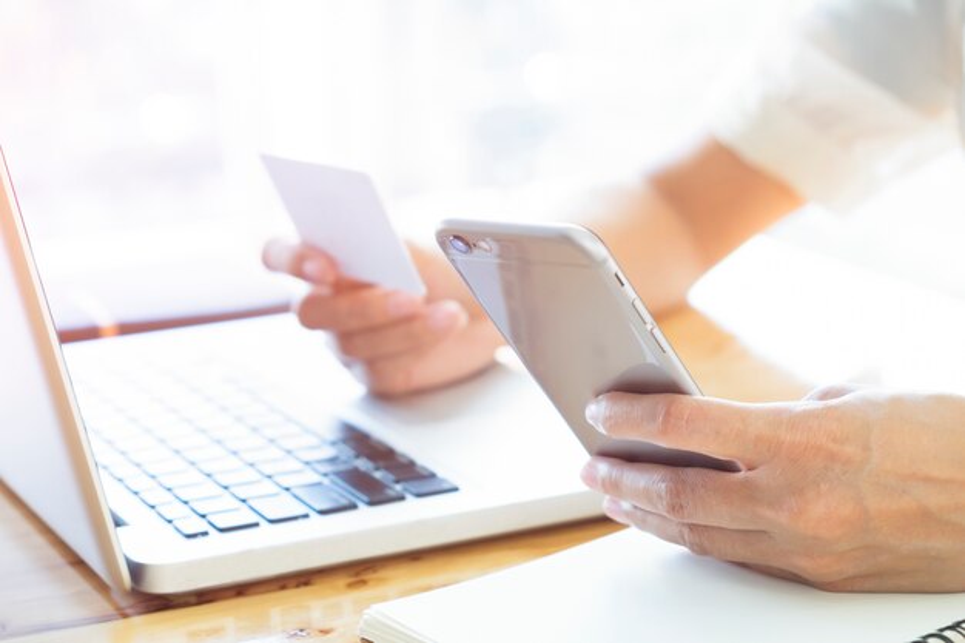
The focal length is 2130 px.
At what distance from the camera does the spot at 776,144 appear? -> Somewhere near 1125 millimeters.
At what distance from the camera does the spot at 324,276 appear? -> Somewhere near 988 millimeters.
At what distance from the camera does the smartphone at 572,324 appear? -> Somewhere near 736 millimeters.
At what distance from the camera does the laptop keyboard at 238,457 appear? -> Somewhere near 871 millimeters.
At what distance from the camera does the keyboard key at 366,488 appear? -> Somewhere near 832 millimeters.
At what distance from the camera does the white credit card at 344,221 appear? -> Somewhere near 936 millimeters.
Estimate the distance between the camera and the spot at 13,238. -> Looks like 728 millimeters.
